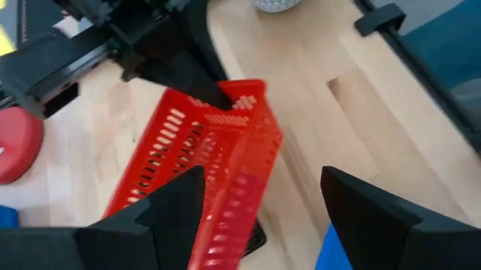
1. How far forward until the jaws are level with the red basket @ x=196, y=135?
It's 11.9 centimetres.
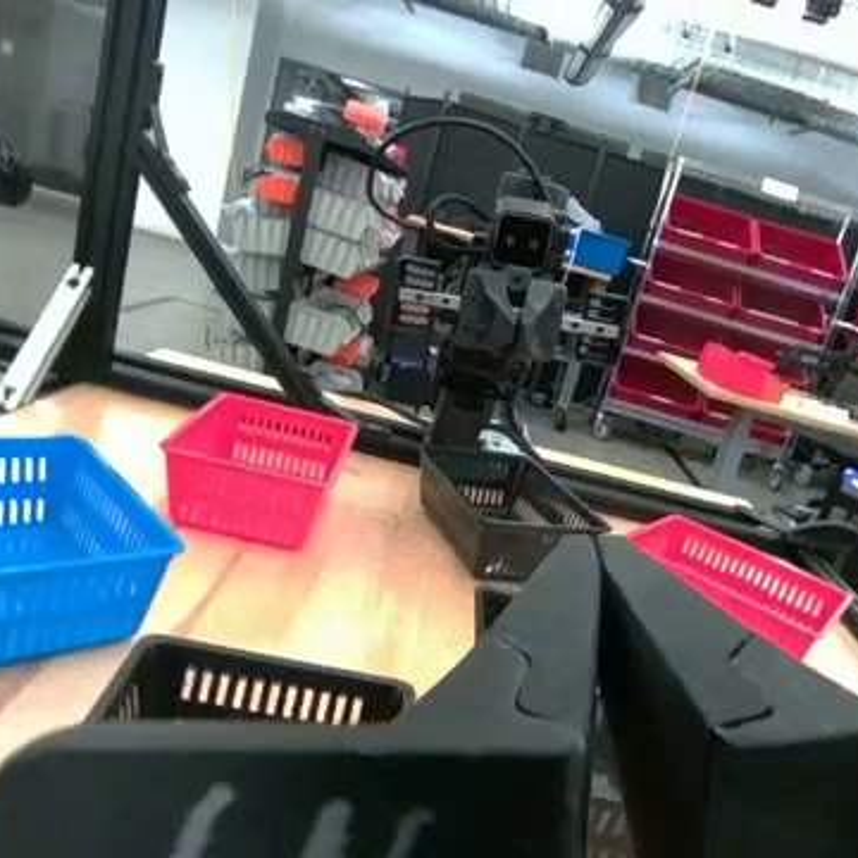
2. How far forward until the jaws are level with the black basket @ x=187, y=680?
It's 15.7 centimetres.
